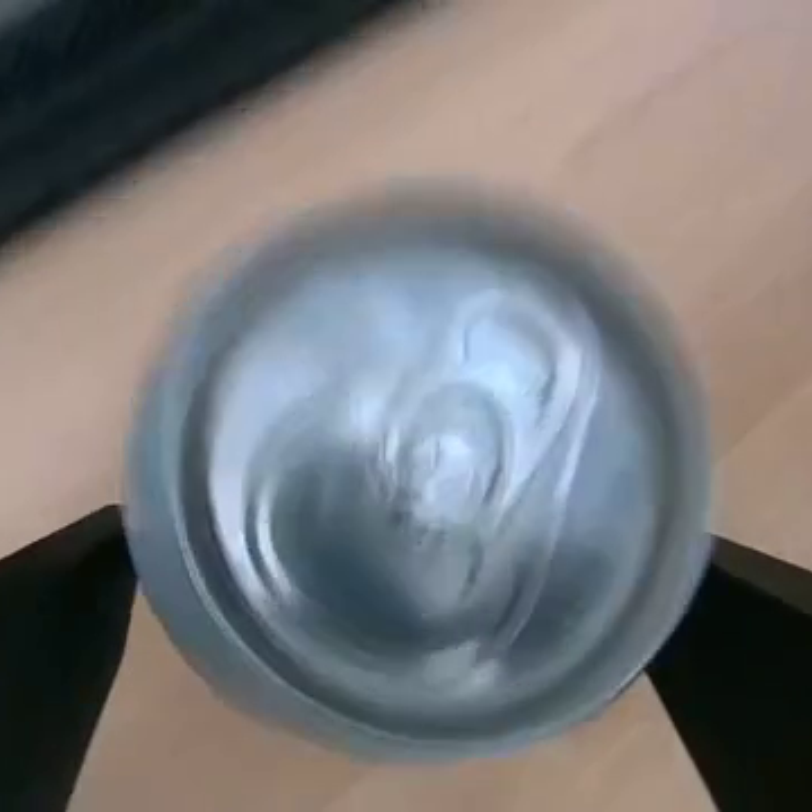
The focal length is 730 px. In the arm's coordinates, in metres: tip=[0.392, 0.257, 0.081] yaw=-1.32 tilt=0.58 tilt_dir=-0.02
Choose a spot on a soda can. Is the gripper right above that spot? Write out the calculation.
Soda can: pixel (416, 477)
Spot straight below the gripper: (387, 539)
Gap right in the image: about -0.007 m (measured in the arm's xy plane; from this camera angle, the point appears right of the landing spot)
Gap up in the image: about 0.004 m
Image right, in the arm's axes = (cos(yaw), sin(yaw)) = (cos(-1.32), sin(-1.32)) = (0.248, -0.969)
Image up, in the arm's axes = (-sin(yaw), cos(yaw)) = (0.969, 0.248)
Move = gap right * image right + gap up * image up = -0.007 * (0.248, -0.969) + 0.004 * (0.969, 0.248) = (0.002, 0.008) m
Target = tip + move = (0.392, 0.257) + (0.002, 0.008) = (0.394, 0.265) m
Distance to move = sqrt(0.002^2 + 0.008^2) = 0.008 m
Lined up (within 0.02 m)? 0.008 < 0.02, so yes
